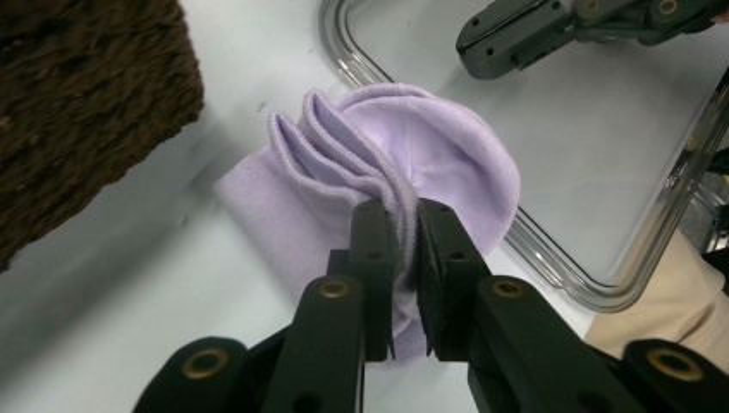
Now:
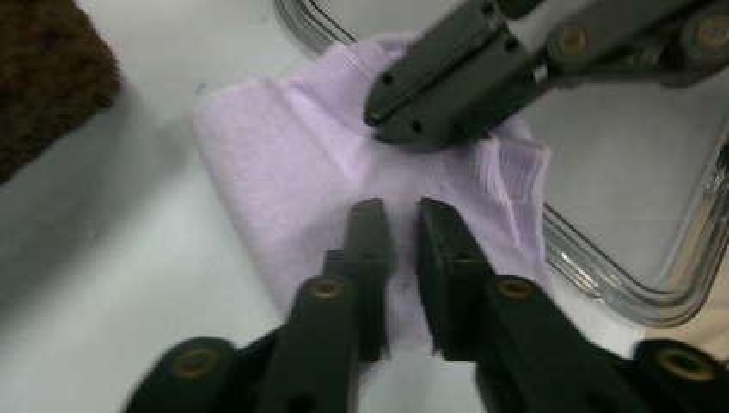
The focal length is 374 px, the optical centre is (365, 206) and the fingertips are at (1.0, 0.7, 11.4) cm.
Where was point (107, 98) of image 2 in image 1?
[195, 114]
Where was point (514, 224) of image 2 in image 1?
[497, 224]
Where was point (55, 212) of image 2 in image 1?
[154, 203]
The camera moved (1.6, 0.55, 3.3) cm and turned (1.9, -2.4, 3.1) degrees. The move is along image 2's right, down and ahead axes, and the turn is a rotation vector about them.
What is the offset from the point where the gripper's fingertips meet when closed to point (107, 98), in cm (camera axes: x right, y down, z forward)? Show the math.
Match in image 1: (195, 114)
Lens distortion: small
Corrected for the turn = (195, 114) rotated by (-1.9, 2.4, -3.1) degrees = (210, 137)
Shift in x = 210 − 107 = 103 px
Pixels from centre = 210 − 365 = -155 px
Depth = (focal length × move right − pixels from centre × move ahead) ÷ shift = (374 × 1.6 − (-155) × 3.3) ÷ 103 = (598.4 − (-511.5)) ÷ 103 = 1109.9 ÷ 103 = 10.8 cm
Right of the camera = (x − centre x) × depth ÷ focal length = (107 − 365) × 10.8 ÷ 374 = -7.5 cm
Down from the camera = (y − centre y) × depth ÷ focal length = (98 − 206) × 10.8 ÷ 374 = -3.1 cm
Offset = (right, down, depth) − fingertips = (-7.5, -3.1, 10.8) − (1.0, 0.7, 11.4) = (-8.5, -3.8, -0.6) cm
Between the fingers? no
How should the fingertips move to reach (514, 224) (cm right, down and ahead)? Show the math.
Match in image 1: (497, 224)
Lens distortion: small
Corrected for the turn = (497, 224) rotated by (-1.9, 2.4, -3.1) degrees = (516, 229)
Shift in y = 229 − 224 = 5 px, too small to triangulate
Depth ≈ 9.8 cm
Right of the camera = (x − centre x) × depth ÷ focal length = (514 − 365) × 9.8 ÷ 374 = 3.9 cm
Down from the camera = (y − centre y) × depth ÷ focal length = (224 − 206) × 9.8 ÷ 374 = 0.5 cm
Offset = (right, down, depth) − fingertips = (3.9, 0.5, 9.8) − (1.0, 0.7, 11.4) = (2.9, -0.2, -1.6) cm
Between the fingers? maybe
